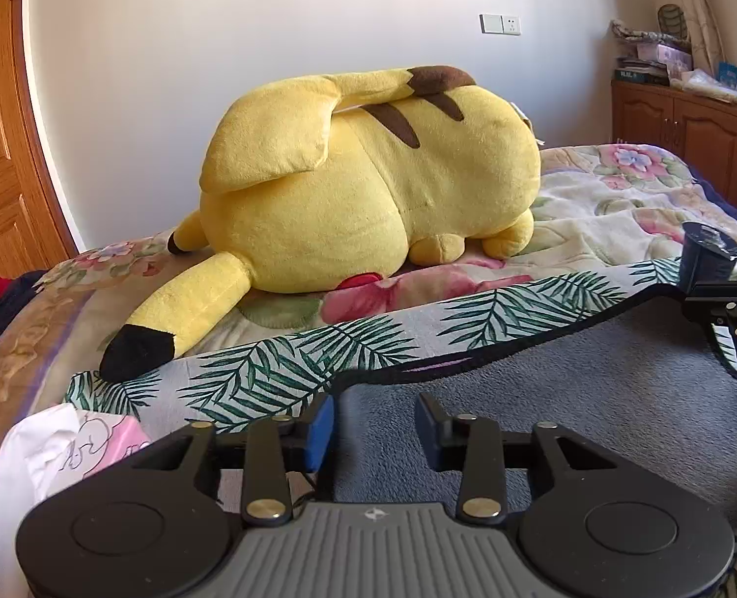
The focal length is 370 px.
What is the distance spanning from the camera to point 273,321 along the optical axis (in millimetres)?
331

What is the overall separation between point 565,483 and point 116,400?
0.301 m

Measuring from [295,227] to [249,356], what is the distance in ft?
0.398

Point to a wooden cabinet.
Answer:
[692, 123]

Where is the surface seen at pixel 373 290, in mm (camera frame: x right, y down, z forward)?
(5, -8, 349)

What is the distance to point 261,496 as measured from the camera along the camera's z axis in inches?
2.42

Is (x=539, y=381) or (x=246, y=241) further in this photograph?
(x=246, y=241)

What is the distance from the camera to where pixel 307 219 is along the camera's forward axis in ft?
1.047

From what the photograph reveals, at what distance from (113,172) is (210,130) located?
0.460m

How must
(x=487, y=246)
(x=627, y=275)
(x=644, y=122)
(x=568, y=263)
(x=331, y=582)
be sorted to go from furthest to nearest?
(x=644, y=122)
(x=487, y=246)
(x=568, y=263)
(x=627, y=275)
(x=331, y=582)

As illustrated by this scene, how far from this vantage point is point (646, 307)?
234 millimetres

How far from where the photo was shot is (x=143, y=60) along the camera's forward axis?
955 mm

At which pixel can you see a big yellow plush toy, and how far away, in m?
[363,183], 0.333 m

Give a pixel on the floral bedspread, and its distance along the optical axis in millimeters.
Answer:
(618, 212), 441 millimeters

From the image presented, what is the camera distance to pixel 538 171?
36.6cm

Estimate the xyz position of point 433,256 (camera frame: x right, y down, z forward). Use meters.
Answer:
(0.067, -0.045, 0.378)

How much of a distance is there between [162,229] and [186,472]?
1538 mm

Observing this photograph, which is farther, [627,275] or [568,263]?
[568,263]

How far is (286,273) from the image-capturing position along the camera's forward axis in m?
0.332

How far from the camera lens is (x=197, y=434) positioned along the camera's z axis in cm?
8.6
